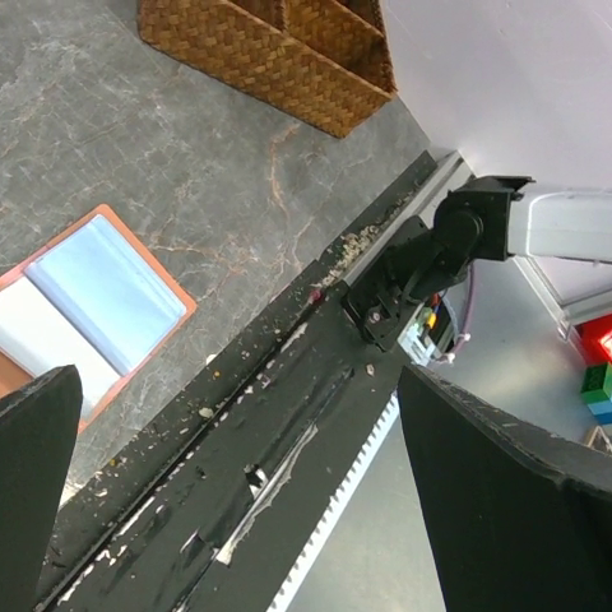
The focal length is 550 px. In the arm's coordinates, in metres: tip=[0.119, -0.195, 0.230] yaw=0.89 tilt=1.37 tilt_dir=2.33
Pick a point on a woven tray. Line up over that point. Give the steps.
Woven tray: pixel (291, 50)
Where the gripper would land: (27, 479)
Offset right in the picture ≈ 0.153 m
Offset up in the picture ≈ 0.386 m
Picture right, in the arm's axes = (cos(yaw), sin(yaw)) = (cos(0.89), sin(0.89)) = (0.629, 0.777)
Picture up, in the arm's axes = (-sin(yaw), cos(yaw)) = (-0.777, 0.629)
Move = offset right · picture right + offset up · picture up = 0.153 · (0.629, 0.777) + 0.386 · (-0.777, 0.629) = (-0.204, 0.362) m
Goal = tip + move = (0.119, -0.195) + (-0.204, 0.362) = (-0.085, 0.167) m
Length of the move = √((-0.204)² + 0.362²) = 0.416 m
Lined up to begin with (within 0.02 m)? 0.416 ≥ 0.02, so no
